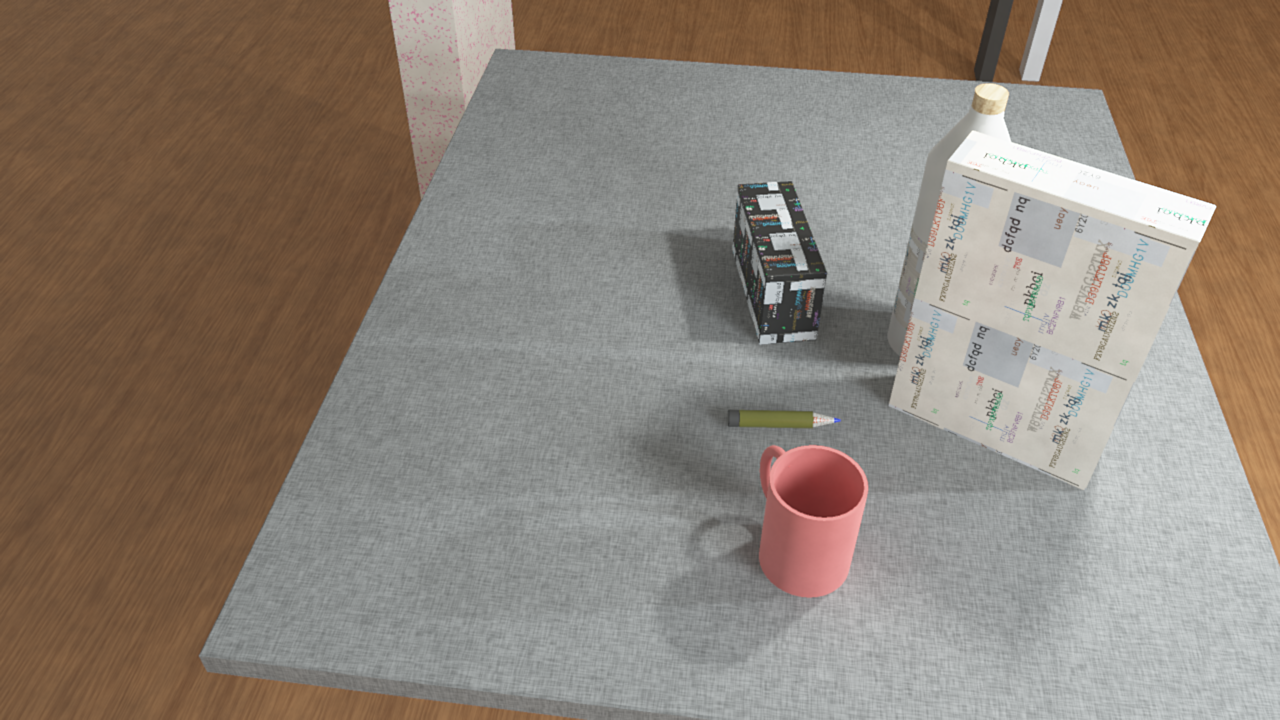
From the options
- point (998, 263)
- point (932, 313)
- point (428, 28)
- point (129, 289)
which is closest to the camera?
point (998, 263)

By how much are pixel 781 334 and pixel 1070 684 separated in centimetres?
46.6

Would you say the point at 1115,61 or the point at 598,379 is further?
the point at 1115,61

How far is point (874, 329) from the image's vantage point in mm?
1203

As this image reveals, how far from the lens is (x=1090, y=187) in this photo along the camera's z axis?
0.876 metres

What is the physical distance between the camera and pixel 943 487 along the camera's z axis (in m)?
1.034

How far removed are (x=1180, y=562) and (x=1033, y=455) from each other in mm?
159

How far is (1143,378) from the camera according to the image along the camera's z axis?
1.147 meters

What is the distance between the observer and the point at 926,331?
1.027m

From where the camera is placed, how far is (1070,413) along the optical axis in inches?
38.88

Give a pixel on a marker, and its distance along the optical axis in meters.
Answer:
[777, 419], 1.078 meters

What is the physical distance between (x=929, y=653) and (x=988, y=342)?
11.56 inches

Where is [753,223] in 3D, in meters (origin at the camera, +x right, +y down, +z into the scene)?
(0.127, -0.153, 1.183)

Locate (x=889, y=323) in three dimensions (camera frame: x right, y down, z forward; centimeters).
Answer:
(28.6, -4.2, 121.0)

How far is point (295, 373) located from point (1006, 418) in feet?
5.201

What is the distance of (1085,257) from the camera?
88.6 centimetres

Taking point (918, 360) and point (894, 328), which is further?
point (894, 328)

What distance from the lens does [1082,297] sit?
2.984ft
